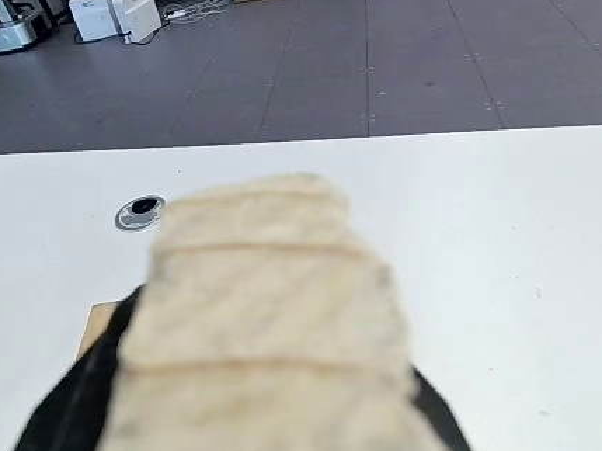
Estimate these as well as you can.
How much more depth does the spot at pixel (70, 158) have than the spot at pixel (524, 276)? Measure in cm. 18.3 centimeters
What distance is the spot at pixel (564, 214) from the camera at? Measure in cm. 33.0 centimeters
Please tell me the depth of the spot at pixel (517, 162) as seen from the camera. Measure in cm. 37.4 centimeters
How far away does the spot at pixel (368, 145) sit from the point where this was shot? Measure in cm. 40.8 centimeters
I want to know how far the spot at pixel (524, 276) is from the spot at pixel (368, 145). Measure in cm. 17.6 centimeters
What's the distance to the spot at pixel (134, 212) from the camera position? Measure in cm. 39.4 centimeters
At what distance from the camera does the spot at pixel (525, 142) appear? Measure in cm. 38.9 centimeters
